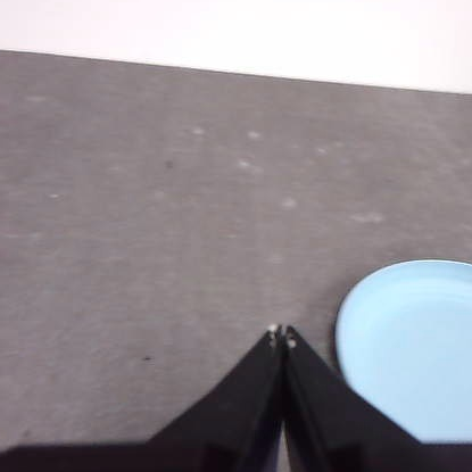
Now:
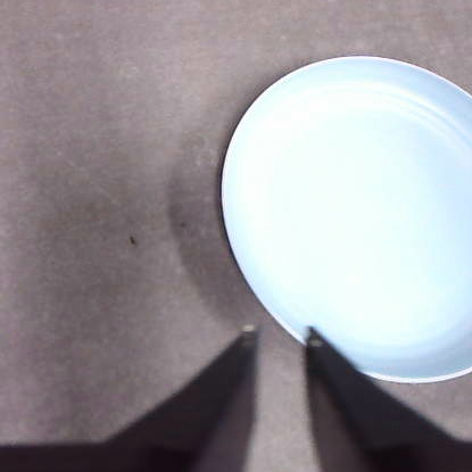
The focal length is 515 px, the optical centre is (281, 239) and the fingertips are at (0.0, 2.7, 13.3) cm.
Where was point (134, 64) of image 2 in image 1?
[279, 256]
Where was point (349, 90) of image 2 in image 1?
[443, 285]
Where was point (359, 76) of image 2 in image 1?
[451, 276]
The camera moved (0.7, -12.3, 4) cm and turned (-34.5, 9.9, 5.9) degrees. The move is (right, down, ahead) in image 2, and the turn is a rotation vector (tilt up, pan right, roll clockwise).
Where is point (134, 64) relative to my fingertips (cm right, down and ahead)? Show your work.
Match in image 1: (279, 256)
Lens distortion: small
With the camera's turn undone = (279, 256) rotated by (34.5, -9.9, -5.9) degrees = (161, -88)
Parallax in y = -88 - 64 = -152 px
Pixels from centre = -88 - 239 = -327 px
Depth = (focal length * move down - pixels from centre * move ahead) / parallax = (515 * (-12.3) - (-327) * 4) / (-152) = (-6334.5 - (-1308)) / (-152) = -5026.5 / (-152) = 33.1 cm
Right of the camera = (x - centre x) * depth / focal length = (134 - 281) * 33.1 / 515 = -9.4 cm
Down from the camera = (y - centre y) * depth / focal length = (64 - 239) * 33.1 / 515 = -11.2 cm
Offset = (right, down, depth) - fingertips = (-9.4, -11.2, 33.1) - (0.0, 2.7, 13.3) = (-9.4, -13.9, 19.8) cm
Is that point where the fingertips would close? no
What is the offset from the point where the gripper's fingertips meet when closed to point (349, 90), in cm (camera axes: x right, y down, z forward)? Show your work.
Match in image 1: (443, 285)
Lens distortion: small
With the camera's turn undone = (443, 285) rotated by (34.5, -9.9, -5.9) degrees = (350, -62)
Parallax in y = -62 - 90 = -152 px
Pixels from centre = -62 - 239 = -301 px
Depth = (focal length * move down - pixels from centre * move ahead) / parallax = (515 * (-12.3) - (-301) * 4) / (-152) = (-6334.5 - (-1204)) / (-152) = -5130.5 / (-152) = 33.8 cm
Right of the camera = (x - centre x) * depth / focal length = (349 - 281) * 33.8 / 515 = 4.5 cm
Down from the camera = (y - centre y) * depth / focal length = (90 - 239) * 33.8 / 515 = -9.8 cm
Offset = (right, down, depth) - fingertips = (4.5, -9.8, 33.8) - (0.0, 2.7, 13.3) = (4.5, -12.5, 20.5) cm
Is that point where the fingertips would close? no
